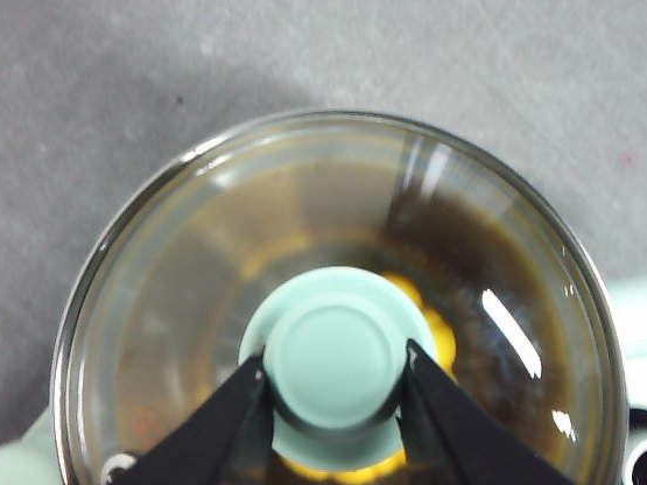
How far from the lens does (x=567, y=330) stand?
0.154 meters

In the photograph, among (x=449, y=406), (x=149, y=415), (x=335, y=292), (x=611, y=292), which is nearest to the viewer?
(x=449, y=406)

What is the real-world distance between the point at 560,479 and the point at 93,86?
341mm

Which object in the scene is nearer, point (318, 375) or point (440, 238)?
point (318, 375)

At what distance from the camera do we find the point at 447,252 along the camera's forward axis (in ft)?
0.558

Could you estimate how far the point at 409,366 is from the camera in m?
0.107

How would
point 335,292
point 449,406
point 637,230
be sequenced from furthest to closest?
1. point 637,230
2. point 335,292
3. point 449,406

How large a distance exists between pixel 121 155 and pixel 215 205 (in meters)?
0.186

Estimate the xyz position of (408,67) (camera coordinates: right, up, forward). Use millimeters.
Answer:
(53, 110, 329)

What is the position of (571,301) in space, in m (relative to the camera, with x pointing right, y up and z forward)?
(0.073, -0.017, 0.156)

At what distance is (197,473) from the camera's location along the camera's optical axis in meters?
0.076

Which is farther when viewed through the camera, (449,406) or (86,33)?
(86,33)

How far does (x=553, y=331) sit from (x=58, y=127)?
0.304 metres

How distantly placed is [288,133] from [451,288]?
72 mm

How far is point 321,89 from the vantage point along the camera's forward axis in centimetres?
32.8

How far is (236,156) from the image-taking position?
168 millimetres

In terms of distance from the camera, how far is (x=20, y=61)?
13.38 inches

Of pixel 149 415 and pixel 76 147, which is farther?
pixel 76 147

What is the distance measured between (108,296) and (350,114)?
93 millimetres

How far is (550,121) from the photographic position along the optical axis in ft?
1.041

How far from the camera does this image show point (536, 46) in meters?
0.328

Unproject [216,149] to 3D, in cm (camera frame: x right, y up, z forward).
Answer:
(-3.4, 2.9, 16.6)

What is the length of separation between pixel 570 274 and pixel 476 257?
0.028m
